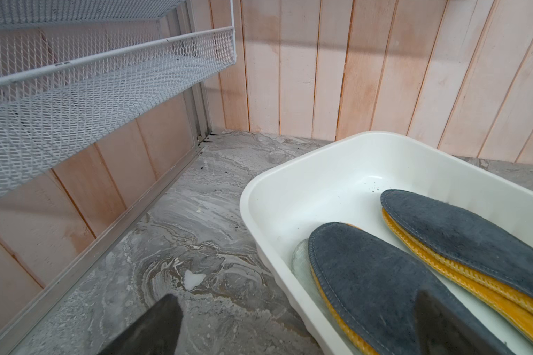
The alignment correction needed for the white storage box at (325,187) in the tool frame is 1.3 inches to the right and 2.3 inches down.
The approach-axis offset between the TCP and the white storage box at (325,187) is 7.2 inches.
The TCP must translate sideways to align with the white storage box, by 1.3 inches to the right.
